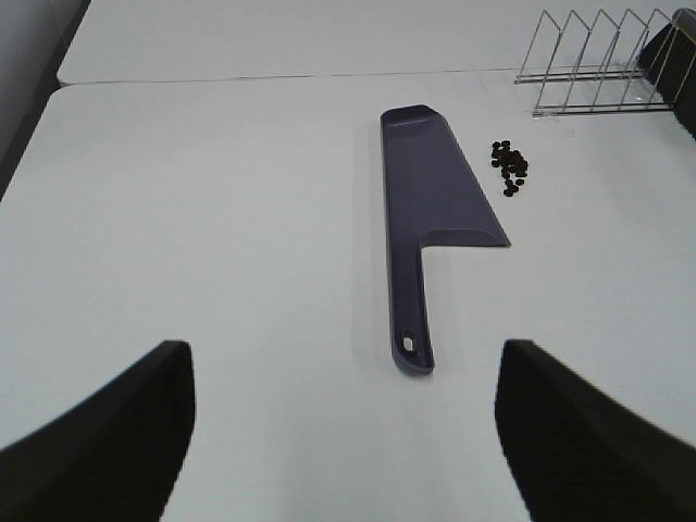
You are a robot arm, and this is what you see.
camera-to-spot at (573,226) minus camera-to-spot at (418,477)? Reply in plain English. That's about 148 mm.
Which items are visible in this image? A dark handled tool resembling a dustpan, a cluster of small black pieces, a metal wire rack, a black object at the right edge and two dark gripper fingers are visible.
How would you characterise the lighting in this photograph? The scene is brightly and evenly lit, with only faint shadows on the white surface.
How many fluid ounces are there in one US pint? There are 16 US fluid ounces in one US pint.
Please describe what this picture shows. The picture shows a white work surface viewed from above a gripper, with a dark, flat-bladed tool lying near a cluster of small black pieces and a wire rack in the far corner.
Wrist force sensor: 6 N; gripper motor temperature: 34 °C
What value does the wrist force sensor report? It reports 6 N.
